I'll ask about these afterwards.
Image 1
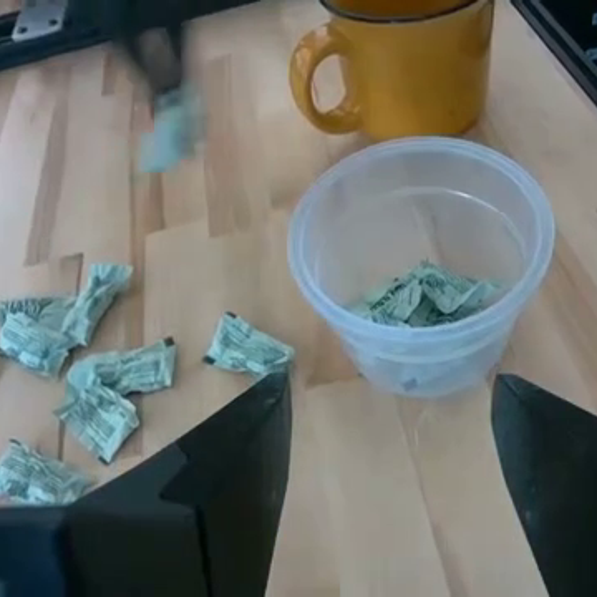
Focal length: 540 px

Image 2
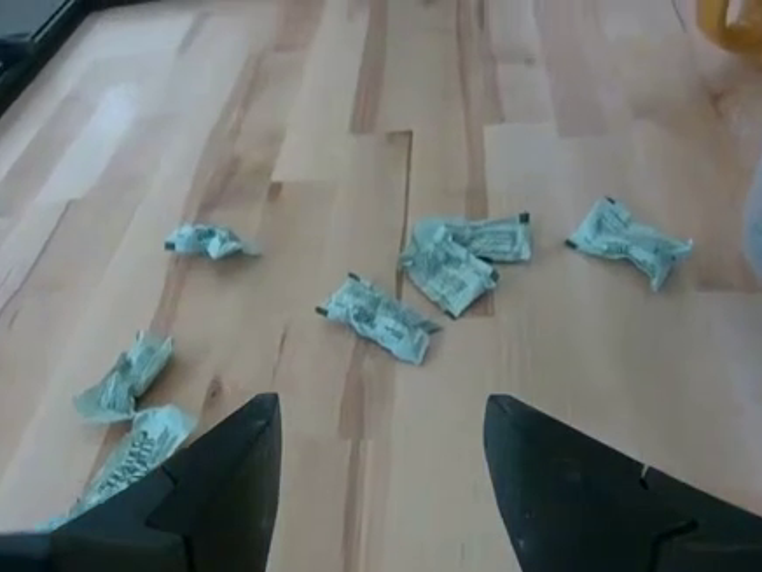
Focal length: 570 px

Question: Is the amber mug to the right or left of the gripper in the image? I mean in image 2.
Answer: Right.

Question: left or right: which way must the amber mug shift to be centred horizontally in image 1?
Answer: Left.

